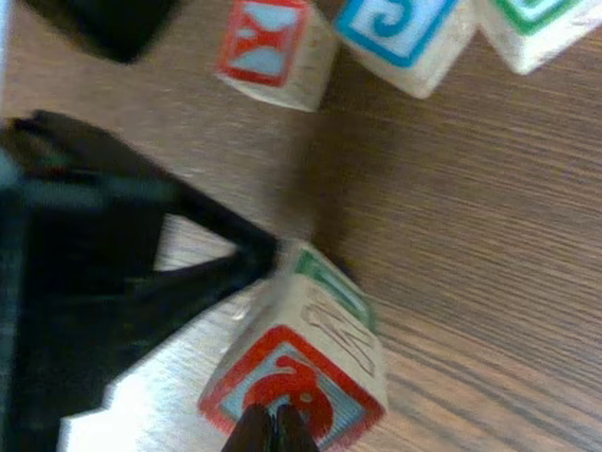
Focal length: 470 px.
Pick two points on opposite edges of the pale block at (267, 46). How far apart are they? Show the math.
Real span ≈ 4.1 cm
Edge pixels: (227, 36), (331, 63)
Span in pixels = √((331 − 227)² + (63 − 36)²) = 107 px
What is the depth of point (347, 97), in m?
0.18
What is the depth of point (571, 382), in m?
0.15
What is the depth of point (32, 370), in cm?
8.3
